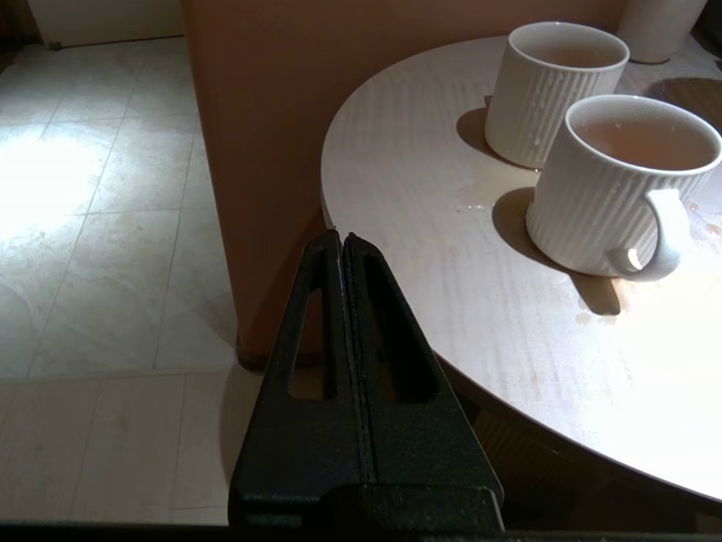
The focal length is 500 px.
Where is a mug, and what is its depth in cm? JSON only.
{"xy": [625, 186], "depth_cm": 28.7}
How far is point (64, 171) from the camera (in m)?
1.79
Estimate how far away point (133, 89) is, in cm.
220.1
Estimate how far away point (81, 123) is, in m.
2.02
